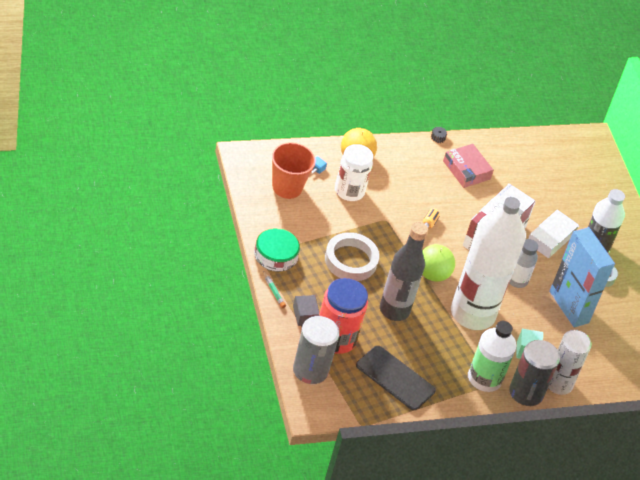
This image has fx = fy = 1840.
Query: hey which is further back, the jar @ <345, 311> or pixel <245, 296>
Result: Pixel <245, 296>, by depth.
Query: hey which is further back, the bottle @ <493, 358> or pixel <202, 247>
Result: Pixel <202, 247>, by depth.
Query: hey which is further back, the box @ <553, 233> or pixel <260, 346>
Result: Pixel <260, 346>, by depth.
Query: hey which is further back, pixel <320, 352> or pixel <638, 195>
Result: Pixel <638, 195>, by depth.
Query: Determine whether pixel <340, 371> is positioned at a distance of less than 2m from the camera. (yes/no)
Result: no
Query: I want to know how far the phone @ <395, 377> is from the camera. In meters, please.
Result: It's about 3.34m away.
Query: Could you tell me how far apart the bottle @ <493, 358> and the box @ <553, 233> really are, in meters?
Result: 0.42m or so.
